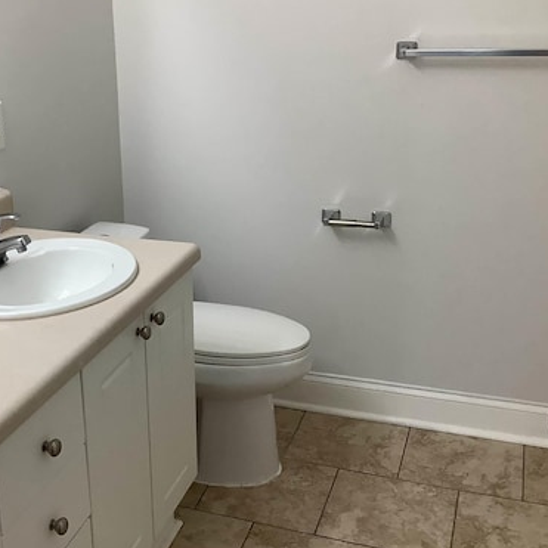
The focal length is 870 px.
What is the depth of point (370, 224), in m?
2.603
